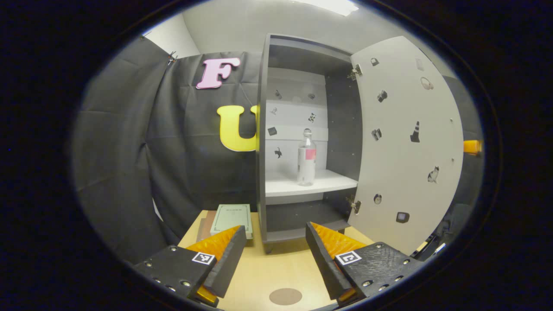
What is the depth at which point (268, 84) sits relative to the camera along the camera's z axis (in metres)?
0.62

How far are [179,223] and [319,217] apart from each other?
41.08 inches

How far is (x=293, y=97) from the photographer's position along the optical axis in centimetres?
65.3

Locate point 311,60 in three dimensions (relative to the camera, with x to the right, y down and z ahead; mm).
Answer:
(164, -508, 470)

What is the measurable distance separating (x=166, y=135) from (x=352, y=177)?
1142 mm

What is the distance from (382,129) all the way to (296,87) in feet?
1.64

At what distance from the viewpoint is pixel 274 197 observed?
730mm

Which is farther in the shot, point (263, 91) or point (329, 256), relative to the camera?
point (263, 91)

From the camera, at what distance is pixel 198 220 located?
700 mm

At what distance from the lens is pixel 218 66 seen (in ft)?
2.69

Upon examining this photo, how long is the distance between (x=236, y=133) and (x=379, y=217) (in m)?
0.92

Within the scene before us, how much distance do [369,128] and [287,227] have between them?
55.9 cm

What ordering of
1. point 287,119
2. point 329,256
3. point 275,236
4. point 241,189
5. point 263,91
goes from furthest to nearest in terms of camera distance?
point 241,189, point 287,119, point 275,236, point 263,91, point 329,256

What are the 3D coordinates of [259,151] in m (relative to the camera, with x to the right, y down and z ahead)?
(-0.044, -0.018, 0.375)

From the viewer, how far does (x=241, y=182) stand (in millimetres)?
914

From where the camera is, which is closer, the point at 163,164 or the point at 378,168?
the point at 378,168

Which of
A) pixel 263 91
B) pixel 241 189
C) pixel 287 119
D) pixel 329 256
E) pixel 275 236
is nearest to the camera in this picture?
pixel 329 256

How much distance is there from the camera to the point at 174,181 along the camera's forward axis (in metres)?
0.79

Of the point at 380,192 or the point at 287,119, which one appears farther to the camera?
the point at 287,119

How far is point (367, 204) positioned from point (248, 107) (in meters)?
0.94

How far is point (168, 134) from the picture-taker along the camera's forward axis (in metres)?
0.74

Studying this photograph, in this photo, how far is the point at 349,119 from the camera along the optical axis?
518 mm

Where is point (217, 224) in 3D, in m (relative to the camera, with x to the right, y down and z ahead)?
(-0.277, 0.365, 0.553)
